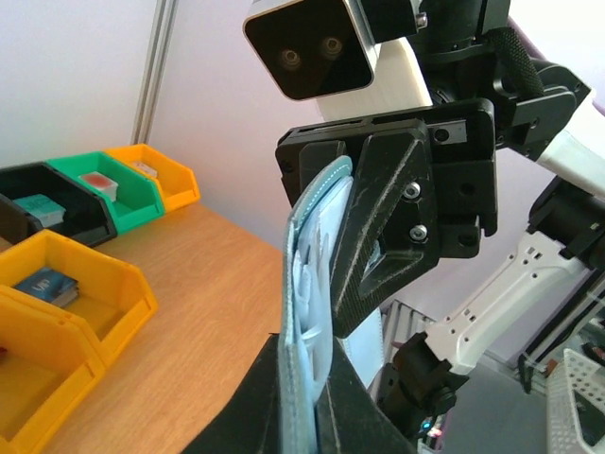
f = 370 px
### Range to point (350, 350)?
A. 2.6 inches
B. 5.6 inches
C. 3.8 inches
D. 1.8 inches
B

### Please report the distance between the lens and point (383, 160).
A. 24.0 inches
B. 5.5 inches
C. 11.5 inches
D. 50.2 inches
B

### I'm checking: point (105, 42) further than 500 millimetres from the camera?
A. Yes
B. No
A

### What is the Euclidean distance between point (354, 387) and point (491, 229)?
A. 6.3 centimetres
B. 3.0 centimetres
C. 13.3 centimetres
C

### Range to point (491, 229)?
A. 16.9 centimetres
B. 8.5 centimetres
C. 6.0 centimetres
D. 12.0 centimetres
A

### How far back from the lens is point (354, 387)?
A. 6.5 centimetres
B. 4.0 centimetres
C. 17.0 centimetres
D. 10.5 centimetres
A

